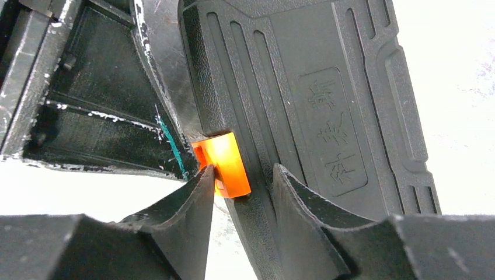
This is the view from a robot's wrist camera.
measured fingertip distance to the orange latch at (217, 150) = 2 centimeters
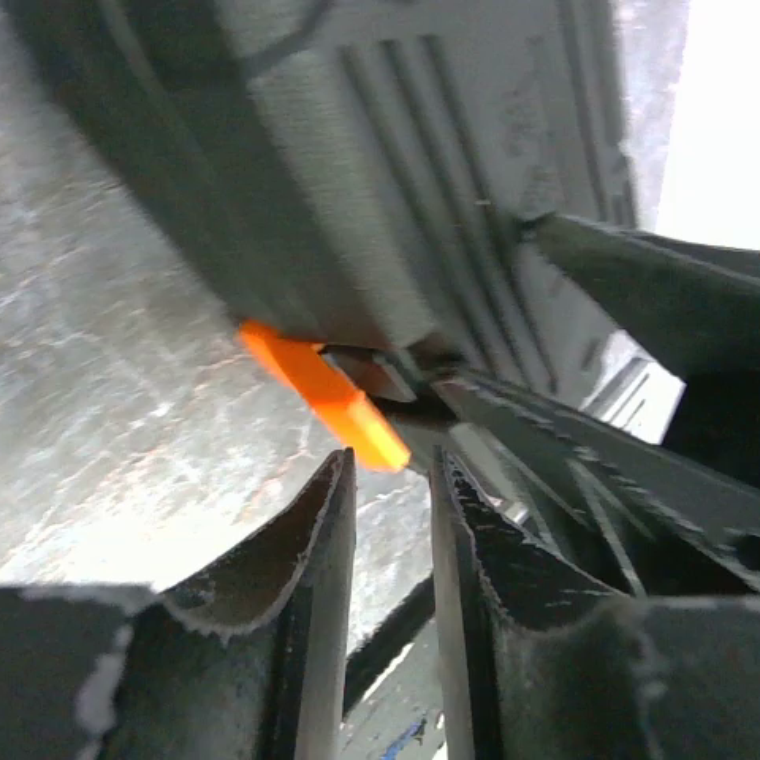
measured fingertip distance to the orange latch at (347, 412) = 3 centimeters
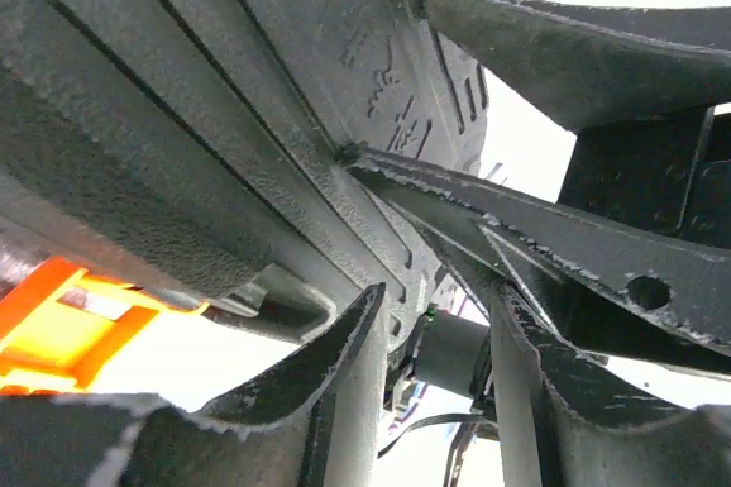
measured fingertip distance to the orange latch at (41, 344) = 11 centimeters
